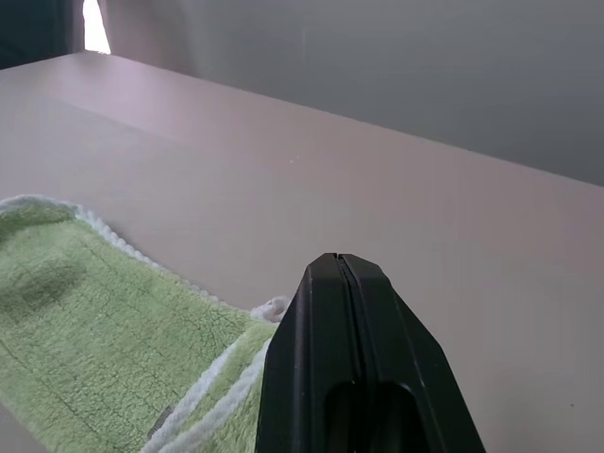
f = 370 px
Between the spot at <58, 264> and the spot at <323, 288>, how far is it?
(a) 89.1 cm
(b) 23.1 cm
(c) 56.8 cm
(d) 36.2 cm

(b)

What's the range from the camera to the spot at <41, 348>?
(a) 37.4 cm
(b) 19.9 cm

(b)

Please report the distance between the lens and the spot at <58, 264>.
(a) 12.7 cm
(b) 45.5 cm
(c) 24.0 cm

(c)

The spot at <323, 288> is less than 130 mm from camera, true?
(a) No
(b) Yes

(b)

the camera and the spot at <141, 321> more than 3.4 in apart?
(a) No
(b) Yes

(b)

